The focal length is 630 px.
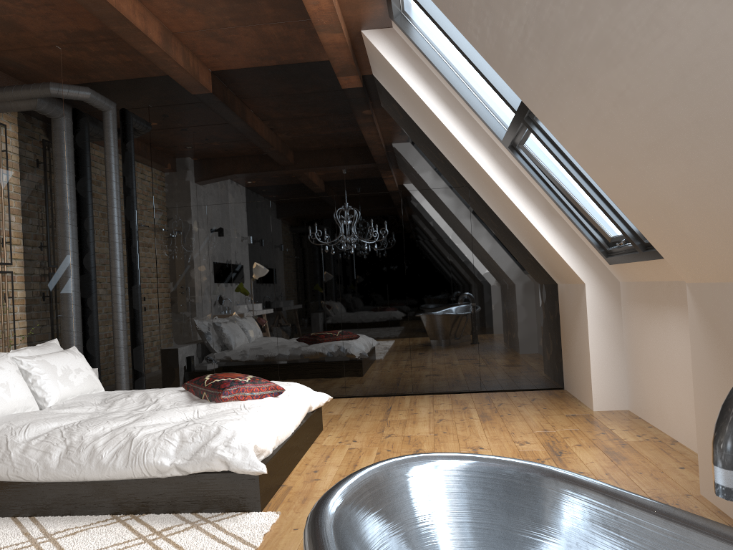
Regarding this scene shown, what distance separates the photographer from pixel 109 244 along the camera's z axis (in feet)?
20.7

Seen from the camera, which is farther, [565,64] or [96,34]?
[96,34]

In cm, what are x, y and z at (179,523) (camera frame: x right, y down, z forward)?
(-87, 116, 296)

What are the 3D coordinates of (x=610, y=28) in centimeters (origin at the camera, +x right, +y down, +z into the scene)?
(75, -75, 194)

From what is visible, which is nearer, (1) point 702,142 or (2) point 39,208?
(1) point 702,142

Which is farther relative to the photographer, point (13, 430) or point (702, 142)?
point (13, 430)

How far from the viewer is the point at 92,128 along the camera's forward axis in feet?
21.6

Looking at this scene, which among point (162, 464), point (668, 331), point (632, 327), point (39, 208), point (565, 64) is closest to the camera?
point (565, 64)

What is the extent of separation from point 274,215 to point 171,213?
3.53ft

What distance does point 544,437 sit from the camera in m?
4.23

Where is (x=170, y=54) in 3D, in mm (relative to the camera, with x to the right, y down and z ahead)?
(-1679, -1894, 5444)

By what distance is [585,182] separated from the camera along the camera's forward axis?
3948 millimetres

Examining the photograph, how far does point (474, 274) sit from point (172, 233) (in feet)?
10.1

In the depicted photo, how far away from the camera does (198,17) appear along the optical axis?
5225 mm

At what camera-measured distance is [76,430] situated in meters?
3.37

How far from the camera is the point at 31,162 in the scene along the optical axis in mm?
5175

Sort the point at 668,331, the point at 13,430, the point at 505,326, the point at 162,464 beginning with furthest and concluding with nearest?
the point at 505,326
the point at 668,331
the point at 13,430
the point at 162,464

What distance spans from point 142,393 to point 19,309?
4.45 feet

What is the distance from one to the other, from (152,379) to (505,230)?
3.86 metres

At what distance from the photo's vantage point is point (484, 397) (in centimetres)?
583

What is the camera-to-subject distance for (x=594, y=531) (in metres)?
1.45

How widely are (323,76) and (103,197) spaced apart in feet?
8.51

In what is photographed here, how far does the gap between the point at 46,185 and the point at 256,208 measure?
191 centimetres
